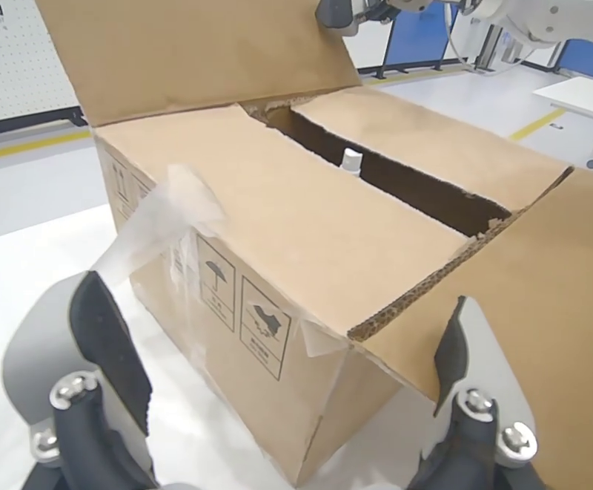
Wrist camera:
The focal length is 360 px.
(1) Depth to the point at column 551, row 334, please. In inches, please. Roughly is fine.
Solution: 6 in.
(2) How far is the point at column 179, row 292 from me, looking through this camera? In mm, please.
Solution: Approximately 236 mm.
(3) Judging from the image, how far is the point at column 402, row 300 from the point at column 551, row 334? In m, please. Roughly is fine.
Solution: approx 0.06 m
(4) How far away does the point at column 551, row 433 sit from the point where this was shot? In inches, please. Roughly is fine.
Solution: It's about 4 in away.
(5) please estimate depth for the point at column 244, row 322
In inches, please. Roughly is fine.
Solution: It's about 7 in away.
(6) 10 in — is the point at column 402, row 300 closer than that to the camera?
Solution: yes
